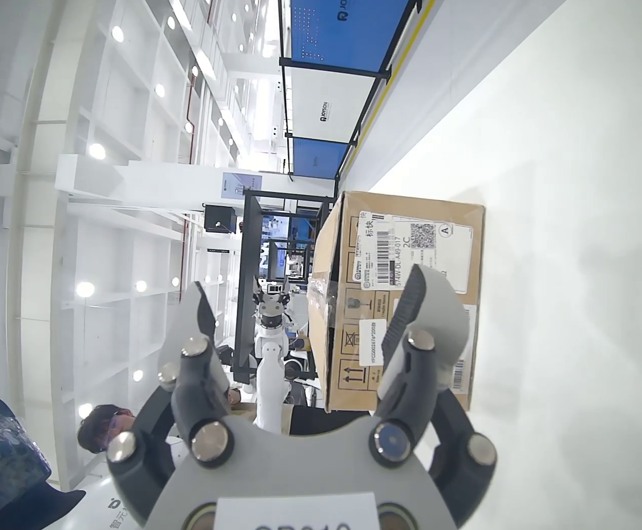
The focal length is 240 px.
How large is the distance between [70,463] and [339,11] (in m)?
6.219

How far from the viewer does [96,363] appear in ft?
12.066

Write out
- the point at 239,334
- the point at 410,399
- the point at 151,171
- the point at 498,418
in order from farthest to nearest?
the point at 151,171 > the point at 239,334 > the point at 498,418 > the point at 410,399

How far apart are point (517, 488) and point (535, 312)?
0.153 m

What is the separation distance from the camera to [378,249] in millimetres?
255

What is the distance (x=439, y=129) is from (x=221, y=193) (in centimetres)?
385.5

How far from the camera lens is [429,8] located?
1560 mm

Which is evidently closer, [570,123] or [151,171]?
[570,123]

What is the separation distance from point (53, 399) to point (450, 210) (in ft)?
15.011

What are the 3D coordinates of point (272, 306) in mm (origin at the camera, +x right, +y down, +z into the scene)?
(-135, 121, 677)

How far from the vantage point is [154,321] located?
4.931m

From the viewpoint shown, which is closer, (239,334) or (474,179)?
(474,179)

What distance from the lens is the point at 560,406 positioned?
0.170m

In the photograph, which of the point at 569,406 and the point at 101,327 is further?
the point at 101,327

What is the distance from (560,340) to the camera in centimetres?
17.6

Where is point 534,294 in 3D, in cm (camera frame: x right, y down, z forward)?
(18.0, 2.5, 20.1)

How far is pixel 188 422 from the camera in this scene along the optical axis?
6.1 centimetres

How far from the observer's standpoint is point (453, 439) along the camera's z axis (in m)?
0.069

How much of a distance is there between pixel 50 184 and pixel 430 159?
416.9 centimetres

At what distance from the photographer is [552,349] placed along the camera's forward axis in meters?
0.182

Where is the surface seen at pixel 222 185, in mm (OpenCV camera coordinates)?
(-1520, -1202, 3691)

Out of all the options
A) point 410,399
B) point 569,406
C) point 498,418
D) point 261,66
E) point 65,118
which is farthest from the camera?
point 261,66

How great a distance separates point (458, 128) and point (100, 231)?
16.466ft
